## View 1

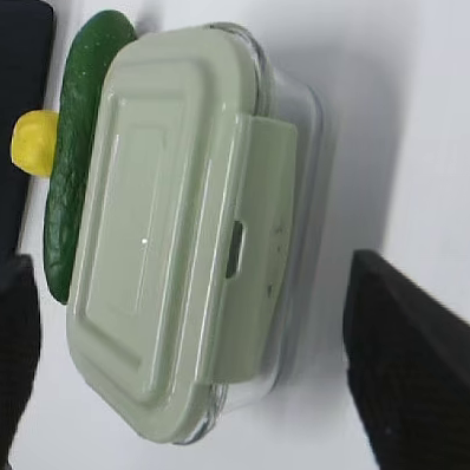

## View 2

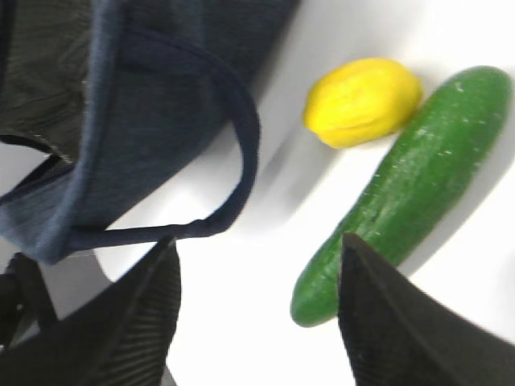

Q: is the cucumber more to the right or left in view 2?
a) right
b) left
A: a
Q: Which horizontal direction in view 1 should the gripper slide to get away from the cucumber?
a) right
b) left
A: a
